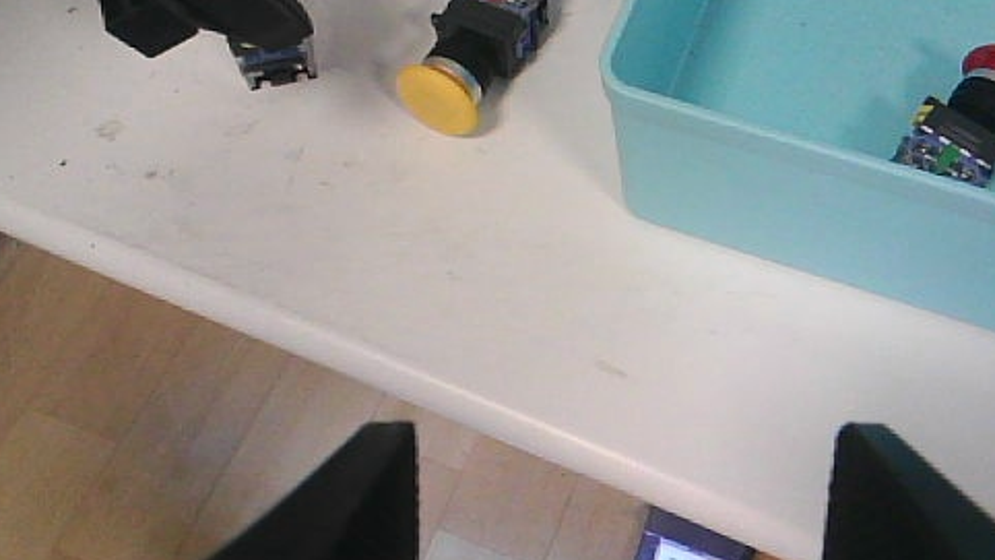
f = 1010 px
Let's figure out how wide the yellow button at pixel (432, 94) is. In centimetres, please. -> 3.6cm
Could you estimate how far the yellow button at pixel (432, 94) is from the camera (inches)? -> 16.7in
